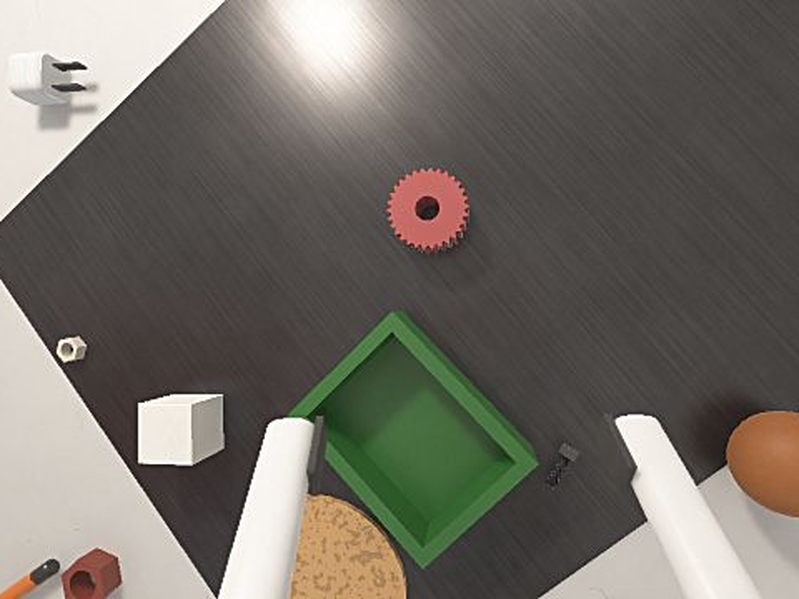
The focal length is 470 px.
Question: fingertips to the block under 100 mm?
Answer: No

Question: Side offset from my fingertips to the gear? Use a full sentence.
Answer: The TCP must translate sideways to align with the gear, by 6 mm left.

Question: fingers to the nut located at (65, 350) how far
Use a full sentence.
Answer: The straight-line distance between the gripper tips and the nut located at (65, 350) is 265 mm.

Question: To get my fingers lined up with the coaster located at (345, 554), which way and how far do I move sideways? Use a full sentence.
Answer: In the left-right direction, the coaster is displaced from the claw by 46 mm left.

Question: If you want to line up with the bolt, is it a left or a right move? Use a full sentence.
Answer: Horizontally, the bolt is offset from the gripper to the right.

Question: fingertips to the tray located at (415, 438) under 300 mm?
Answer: Yes

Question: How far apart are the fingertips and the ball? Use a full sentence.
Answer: Measured at the fingertips, my distance to the ball is 147 mm.

